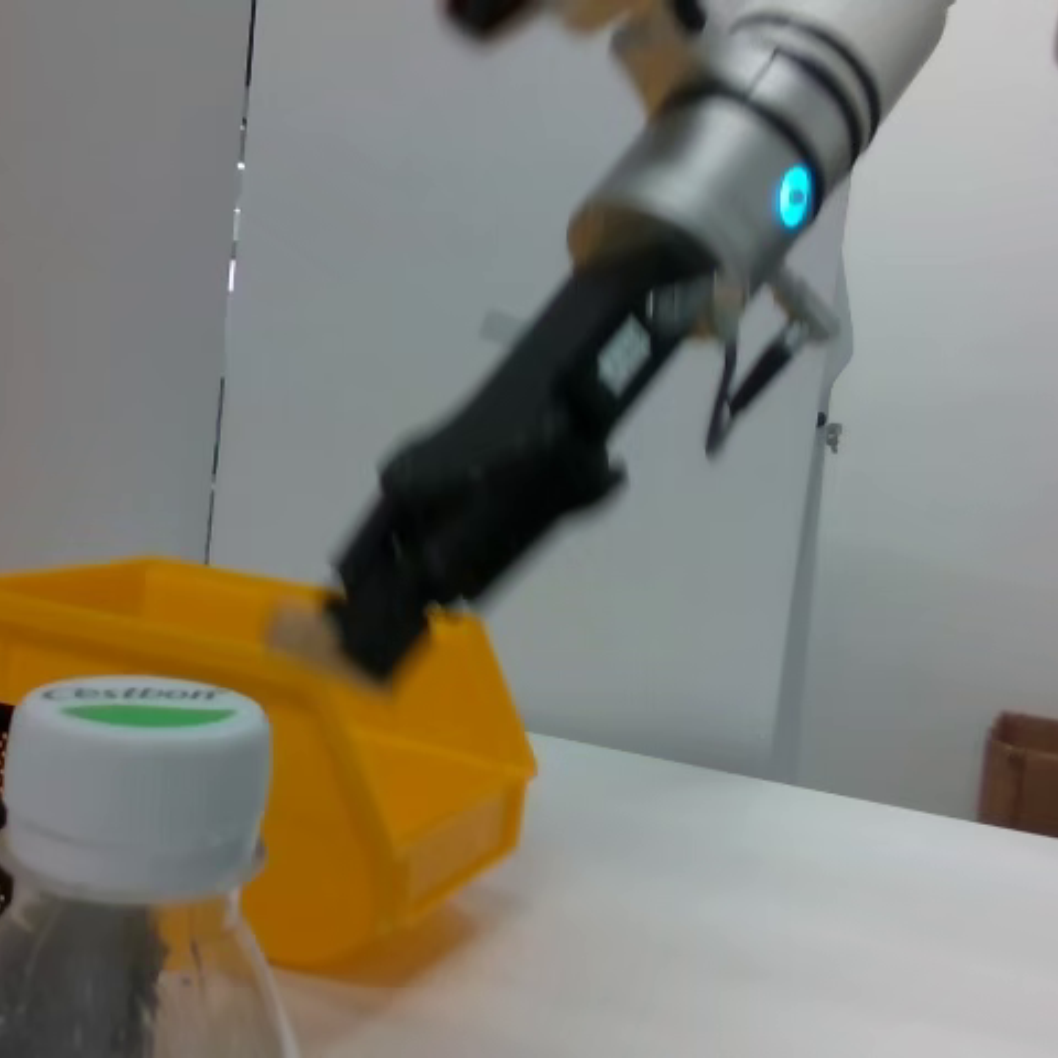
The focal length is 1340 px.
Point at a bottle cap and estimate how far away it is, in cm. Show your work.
Pixel: (135, 772)
Edges: (4, 777), (263, 802)
Span in the image = sqrt((263 - 4)^2 + (802 - 777)^2) = 260 px
Real span ≈ 3.1 cm
Distance from the camera = focal length * real span / span in the image = 1340 * 3.1 / 260 = 16.0 cm
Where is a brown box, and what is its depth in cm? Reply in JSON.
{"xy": [1041, 761], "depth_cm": 209.6}
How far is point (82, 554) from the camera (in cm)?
80.7
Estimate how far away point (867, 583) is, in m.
2.25
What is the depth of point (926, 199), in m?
2.18
